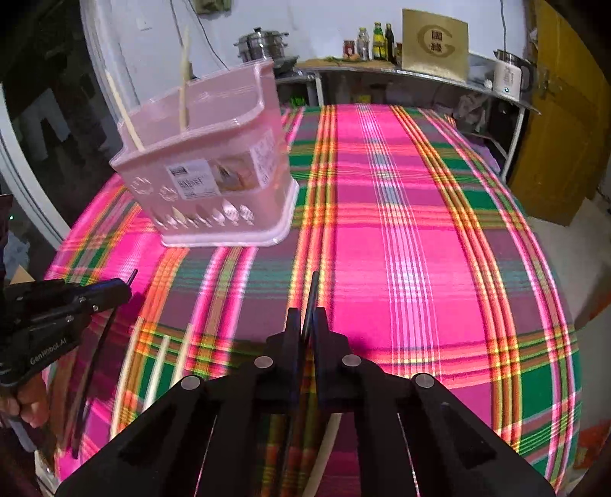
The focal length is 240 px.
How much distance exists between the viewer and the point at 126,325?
0.165 m

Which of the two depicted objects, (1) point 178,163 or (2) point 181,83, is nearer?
(1) point 178,163

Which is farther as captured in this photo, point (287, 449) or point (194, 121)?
point (194, 121)

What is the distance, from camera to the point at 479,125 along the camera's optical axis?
0.917 meters

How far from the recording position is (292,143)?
12.52 inches

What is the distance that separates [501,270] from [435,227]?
0.238 feet

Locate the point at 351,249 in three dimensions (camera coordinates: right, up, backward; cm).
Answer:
(3.7, 0.6, -18.3)

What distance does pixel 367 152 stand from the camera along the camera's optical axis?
0.901 feet

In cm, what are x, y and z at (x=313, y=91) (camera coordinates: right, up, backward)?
(4.4, 73.9, -86.7)

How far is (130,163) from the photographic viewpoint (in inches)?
5.49

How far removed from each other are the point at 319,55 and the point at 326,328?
1.534m

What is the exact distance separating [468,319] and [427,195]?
0.437 ft

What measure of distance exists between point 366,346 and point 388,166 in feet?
0.680

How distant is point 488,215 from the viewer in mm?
182

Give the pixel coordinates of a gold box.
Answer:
(435, 42)

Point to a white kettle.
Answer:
[507,76]

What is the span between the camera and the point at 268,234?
0.197 m

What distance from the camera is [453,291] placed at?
14.6 cm

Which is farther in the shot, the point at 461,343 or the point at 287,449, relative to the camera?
the point at 461,343
